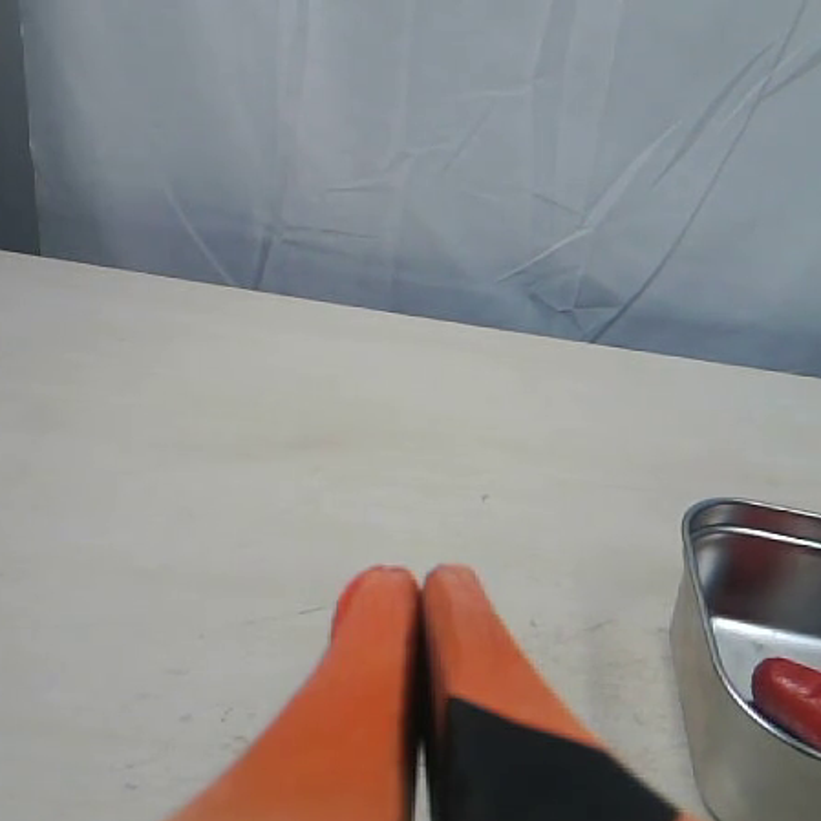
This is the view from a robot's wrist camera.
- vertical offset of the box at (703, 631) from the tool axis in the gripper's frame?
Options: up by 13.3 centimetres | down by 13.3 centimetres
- down by 13.3 centimetres
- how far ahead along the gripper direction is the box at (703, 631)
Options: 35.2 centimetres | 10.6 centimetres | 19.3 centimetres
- 19.3 centimetres
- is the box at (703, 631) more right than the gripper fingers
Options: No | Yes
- Yes
